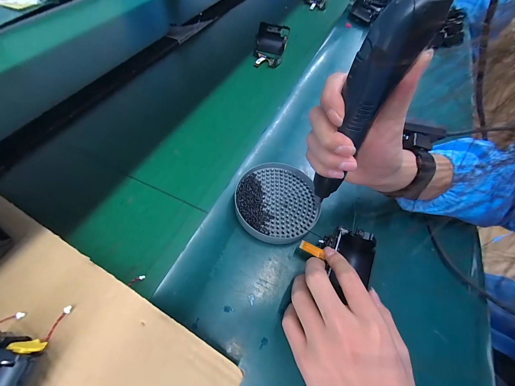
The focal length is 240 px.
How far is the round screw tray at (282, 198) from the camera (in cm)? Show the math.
Edge pixels: (234, 203), (321, 203)
True span: about 11.8 cm
Apparent span = 321 - 234 = 87 px
Depth = focal length * true span / apparent span = 240 * 11.8 / 87 = 32.6 cm
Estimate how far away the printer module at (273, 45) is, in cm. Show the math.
Edge pixels: (266, 22), (258, 67)
True span: about 10.3 cm
Apparent span = sqrt((266 - 258)^2 + (67 - 22)^2) = 46 px
Depth = focal length * true span / apparent span = 240 * 10.3 / 46 = 53.7 cm
